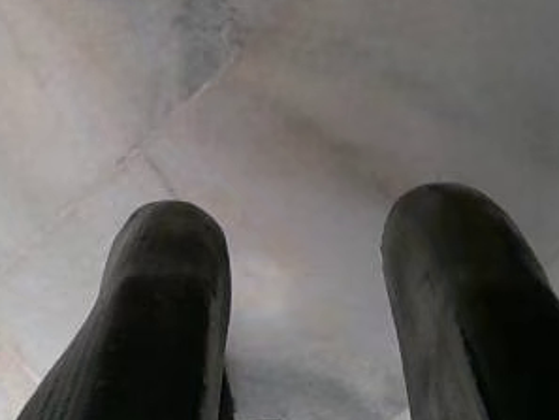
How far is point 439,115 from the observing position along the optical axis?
2.250ft

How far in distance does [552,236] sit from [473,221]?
65.4cm

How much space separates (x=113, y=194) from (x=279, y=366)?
0.203m

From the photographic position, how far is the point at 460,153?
0.688 m

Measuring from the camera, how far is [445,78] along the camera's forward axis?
27.07 inches

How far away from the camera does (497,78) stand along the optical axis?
0.696 metres

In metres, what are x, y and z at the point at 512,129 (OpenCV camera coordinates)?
(0.211, -0.073, 0.697)

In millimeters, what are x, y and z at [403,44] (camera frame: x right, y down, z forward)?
(110, -147, 682)

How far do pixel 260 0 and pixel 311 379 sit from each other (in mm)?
331

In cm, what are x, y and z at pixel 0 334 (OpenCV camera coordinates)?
(-23.0, 10.3, 62.2)

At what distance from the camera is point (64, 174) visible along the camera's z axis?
0.634 m

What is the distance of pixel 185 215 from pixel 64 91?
1.869ft

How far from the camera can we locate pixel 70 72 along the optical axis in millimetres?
636

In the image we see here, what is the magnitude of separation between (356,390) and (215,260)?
1.958ft

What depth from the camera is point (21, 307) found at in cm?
62.5

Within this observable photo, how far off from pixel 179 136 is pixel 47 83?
0.389 ft

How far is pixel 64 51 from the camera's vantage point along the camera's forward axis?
0.636 m

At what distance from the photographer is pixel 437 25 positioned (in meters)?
0.688
